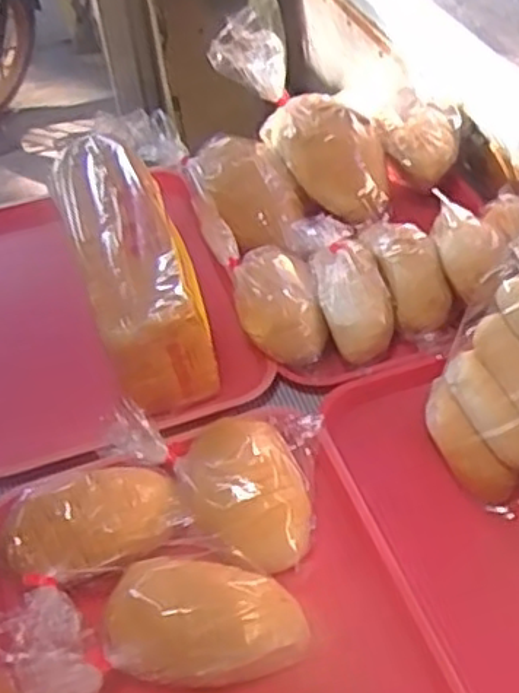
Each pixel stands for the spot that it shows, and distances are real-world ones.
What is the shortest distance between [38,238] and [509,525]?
61.6 cm

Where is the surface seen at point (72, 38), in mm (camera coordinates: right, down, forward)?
(-547, -902, 2543)

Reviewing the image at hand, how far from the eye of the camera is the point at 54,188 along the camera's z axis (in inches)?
35.84

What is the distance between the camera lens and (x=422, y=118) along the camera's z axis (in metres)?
0.90

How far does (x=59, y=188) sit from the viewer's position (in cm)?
89.5

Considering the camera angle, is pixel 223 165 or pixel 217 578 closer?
pixel 217 578

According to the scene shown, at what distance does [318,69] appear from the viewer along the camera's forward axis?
54.75 inches

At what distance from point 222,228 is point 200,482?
28.1 centimetres

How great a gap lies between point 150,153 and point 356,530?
1.809 feet

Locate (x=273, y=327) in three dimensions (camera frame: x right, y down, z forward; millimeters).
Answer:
(13, -17, 764)

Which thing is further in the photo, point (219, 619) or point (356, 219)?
point (356, 219)

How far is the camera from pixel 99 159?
90.0 cm

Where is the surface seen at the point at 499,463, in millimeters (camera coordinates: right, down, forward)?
(189, 92, 643)

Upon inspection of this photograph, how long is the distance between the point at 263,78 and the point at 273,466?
486 millimetres

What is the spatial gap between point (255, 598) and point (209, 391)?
239 millimetres

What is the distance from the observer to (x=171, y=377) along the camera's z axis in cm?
73.6

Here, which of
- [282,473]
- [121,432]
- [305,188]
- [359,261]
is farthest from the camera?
[305,188]

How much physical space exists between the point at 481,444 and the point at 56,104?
7.598 ft

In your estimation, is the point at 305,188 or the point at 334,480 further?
the point at 305,188

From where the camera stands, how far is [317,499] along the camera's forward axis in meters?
0.68

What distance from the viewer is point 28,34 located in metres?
2.52

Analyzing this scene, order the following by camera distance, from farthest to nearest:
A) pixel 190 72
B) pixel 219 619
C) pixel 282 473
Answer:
1. pixel 190 72
2. pixel 282 473
3. pixel 219 619

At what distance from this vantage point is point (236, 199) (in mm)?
901
